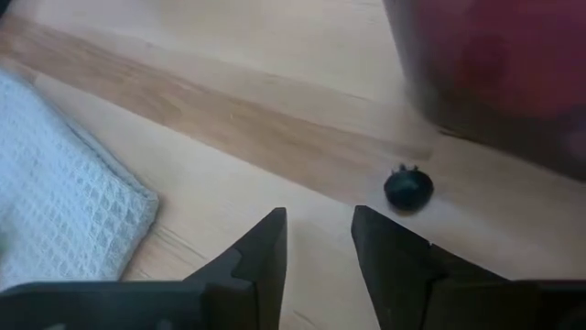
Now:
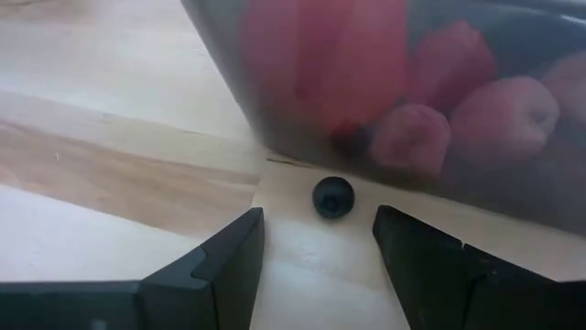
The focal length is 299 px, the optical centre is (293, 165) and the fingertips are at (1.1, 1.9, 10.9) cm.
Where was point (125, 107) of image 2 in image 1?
[288, 68]
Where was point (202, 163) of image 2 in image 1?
[365, 131]
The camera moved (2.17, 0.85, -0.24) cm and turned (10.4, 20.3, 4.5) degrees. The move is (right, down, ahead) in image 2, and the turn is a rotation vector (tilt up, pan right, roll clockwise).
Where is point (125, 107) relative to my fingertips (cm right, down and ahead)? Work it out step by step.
Match in image 1: (288, 68)
Lens distortion: small
Corrected for the turn = (288, 68) rotated by (-10.4, -20.3, -4.5) degrees = (173, 126)
Shift in x = 173 - 125 = 48 px
Pixels from centre = 173 - 293 = -120 px
Depth = (focal length · move right - pixels from centre · move ahead) / shift = (299 · 2.17 - (-120) · (-0.24)) / 48 = (648.83 - 28.8) / 48 = 620.03 / 48 = 12.9 cm
Right of the camera = (x - centre x) · depth / focal length = (125 - 293) · 12.9 / 299 = -7.2 cm
Down from the camera = (y - centre y) · depth / focal length = (107 - 165) · 12.9 / 299 = -2.5 cm
Offset = (right, down, depth) - fingertips = (-7.2, -2.5, 12.9) - (1.1, 1.9, 10.9) = (-8.3, -4.4, 2.0) cm
Between the fingers? no
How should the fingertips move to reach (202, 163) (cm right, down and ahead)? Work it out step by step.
Match in image 1: (365, 131)
Lens distortion: small
Corrected for the turn = (365, 131) rotated by (-10.4, -20.3, -4.5) degrees = (257, 185)
Shift in x = 257 - 202 = 55 px
Pixels from centre = 257 - 293 = -36 px
Depth = (focal length · move right - pixels from centre · move ahead) / shift = (299 · 2.17 - (-36) · (-0.24)) / 55 = (648.83 - 8.64) / 55 = 640.19 / 55 = 11.6 cm
Right of the camera = (x - centre x) · depth / focal length = (202 - 293) · 11.6 / 299 = -3.5 cm
Down from the camera = (y - centre y) · depth / focal length = (163 - 165) · 11.6 / 299 = -0.1 cm
Offset = (right, down, depth) - fingertips = (-3.5, -0.1, 11.6) - (1.1, 1.9, 10.9) = (-4.6, -2.0, 0.7) cm
Between the fingers? maybe
